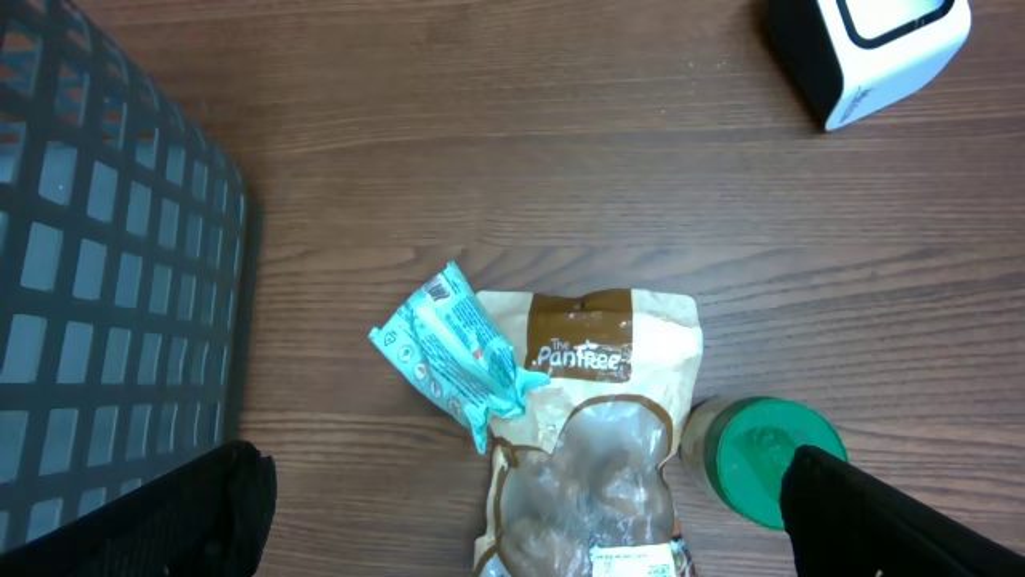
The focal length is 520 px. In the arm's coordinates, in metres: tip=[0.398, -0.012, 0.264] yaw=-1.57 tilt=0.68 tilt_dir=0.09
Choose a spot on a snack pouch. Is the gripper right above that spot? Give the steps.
Snack pouch: at (593, 433)
Going straight down, the gripper lands at: (539, 425)
Offset right in the image ≈ 0.034 m
Offset up in the image ≈ -0.005 m
Image right, in the arm's axes = (cos(yaw), sin(yaw)) = (cos(-1.57), sin(-1.57)) = (0.001, -1.000)
Image up, in the arm's axes = (-sin(yaw), cos(yaw)) = (1.000, 0.001)
Move = offset right * image right + offset up * image up = 0.034 * (0.001, -1.000) + (-0.005) * (1.000, 0.001) = (-0.005, -0.034) m
Target = tip + move = (0.398, -0.012) + (-0.005, -0.034) = (0.393, -0.046) m
Distance to move = sqrt((-0.005)^2 + (-0.034)^2) = 0.034 m
Lined up (within 0.02 m)? 0.034 >= 0.02, so no
